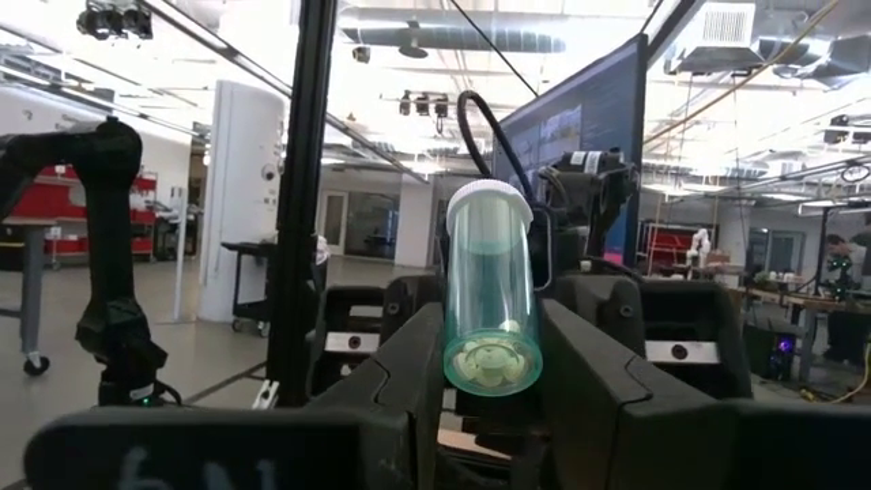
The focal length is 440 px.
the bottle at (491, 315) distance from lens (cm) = 9.5
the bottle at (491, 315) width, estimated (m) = 0.020
